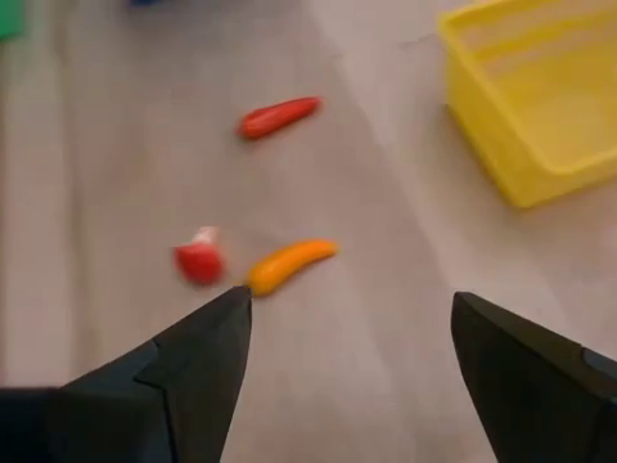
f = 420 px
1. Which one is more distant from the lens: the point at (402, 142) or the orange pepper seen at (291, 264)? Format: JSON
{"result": "point at (402, 142)"}
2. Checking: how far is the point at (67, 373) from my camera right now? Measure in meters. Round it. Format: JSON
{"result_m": 0.21}
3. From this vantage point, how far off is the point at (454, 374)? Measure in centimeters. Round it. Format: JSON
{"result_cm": 19}
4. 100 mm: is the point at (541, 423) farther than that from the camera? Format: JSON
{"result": false}
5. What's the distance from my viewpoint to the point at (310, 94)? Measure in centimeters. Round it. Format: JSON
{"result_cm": 28}
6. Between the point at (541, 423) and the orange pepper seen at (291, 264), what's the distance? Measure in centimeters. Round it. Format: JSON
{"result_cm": 16}
